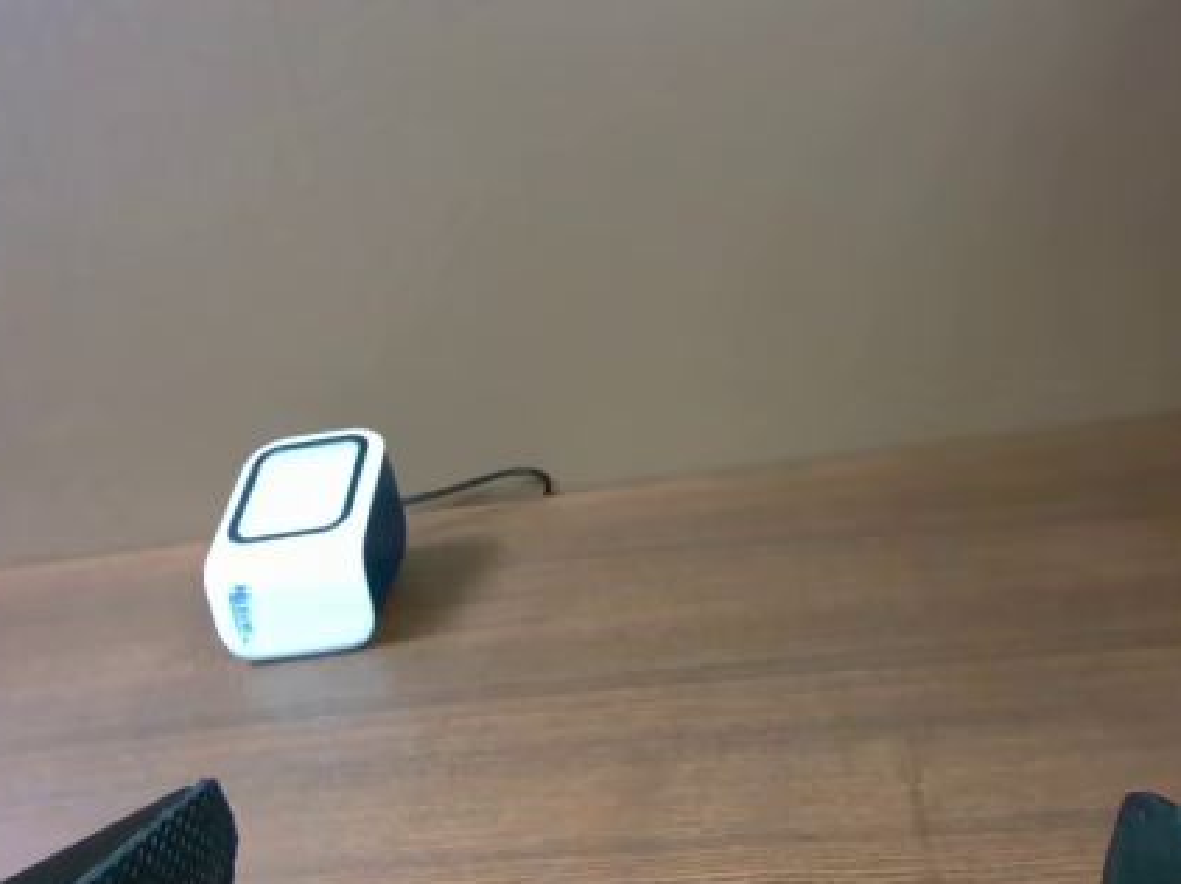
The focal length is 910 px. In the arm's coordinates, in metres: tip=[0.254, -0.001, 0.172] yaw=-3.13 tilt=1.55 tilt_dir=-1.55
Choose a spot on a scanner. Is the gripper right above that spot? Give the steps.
Scanner: at (306, 544)
Going straight down, the gripper lands: below the picture
Error right in the picture: about -0.219 m
Error up in the picture: about 0.355 m
Picture right, in the arm's axes = (cos(yaw), sin(yaw)) = (cos(-3.13), sin(-3.13)) = (-1.000, -0.012)
Picture up, in the arm's axes = (-sin(yaw), cos(yaw)) = (0.012, -1.000)
Move = error right * picture right + error up * picture up = -0.219 * (-1.000, -0.012) + 0.355 * (0.012, -1.000) = (0.223, -0.352) m
Goal = tip + move = (0.254, -0.001) + (0.223, -0.352) = (0.477, -0.353) m
Distance to move = sqrt(0.223^2 + (-0.352)^2) = 0.417 m
Lined up (within 0.02 m)? 0.417 >= 0.02, so no
